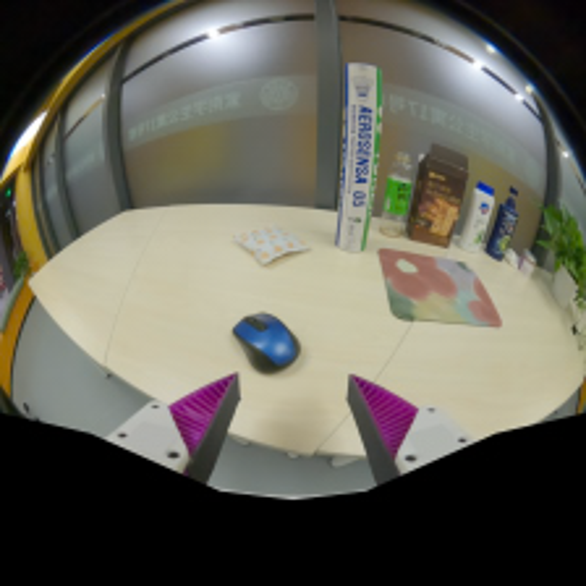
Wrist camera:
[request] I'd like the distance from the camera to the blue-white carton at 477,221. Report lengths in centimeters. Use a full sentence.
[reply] The blue-white carton at 477,221 sits 42 centimeters from the camera.
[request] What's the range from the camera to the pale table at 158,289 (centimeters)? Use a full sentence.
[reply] From the viewpoint of this photo, the pale table at 158,289 is 37 centimeters away.
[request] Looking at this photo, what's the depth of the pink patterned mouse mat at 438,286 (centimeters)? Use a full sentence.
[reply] The pink patterned mouse mat at 438,286 lies at roughly 37 centimeters from the camera.
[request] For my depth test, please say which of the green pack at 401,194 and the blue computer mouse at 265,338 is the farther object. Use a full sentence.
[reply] Of the pair the green pack at 401,194 and the blue computer mouse at 265,338, the one farther out is the green pack.
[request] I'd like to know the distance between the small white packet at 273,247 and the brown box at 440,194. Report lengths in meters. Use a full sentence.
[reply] The distance separating the small white packet at 273,247 and the brown box at 440,194 is roughly 0.40 meters.
